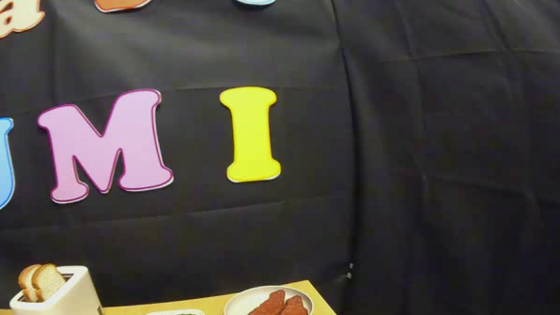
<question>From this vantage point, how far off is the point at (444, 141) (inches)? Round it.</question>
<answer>29</answer>
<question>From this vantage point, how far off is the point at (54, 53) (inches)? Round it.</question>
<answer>27</answer>
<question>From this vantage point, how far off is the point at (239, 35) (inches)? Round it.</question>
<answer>35</answer>
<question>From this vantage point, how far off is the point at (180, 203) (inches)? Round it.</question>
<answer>32</answer>
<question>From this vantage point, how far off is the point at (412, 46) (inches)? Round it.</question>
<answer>32</answer>
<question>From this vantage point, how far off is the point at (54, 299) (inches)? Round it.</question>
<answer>16</answer>
